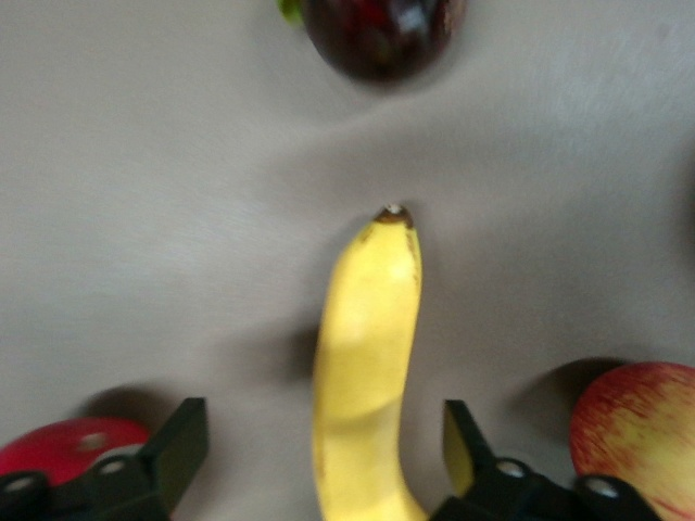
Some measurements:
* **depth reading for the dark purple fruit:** 13.4 centimeters
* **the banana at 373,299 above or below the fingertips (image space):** above
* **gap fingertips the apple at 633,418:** 11.4 centimeters
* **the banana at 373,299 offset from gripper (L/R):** 1.8 centimeters right
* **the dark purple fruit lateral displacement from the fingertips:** 1.7 centimeters right
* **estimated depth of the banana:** 15.6 centimeters
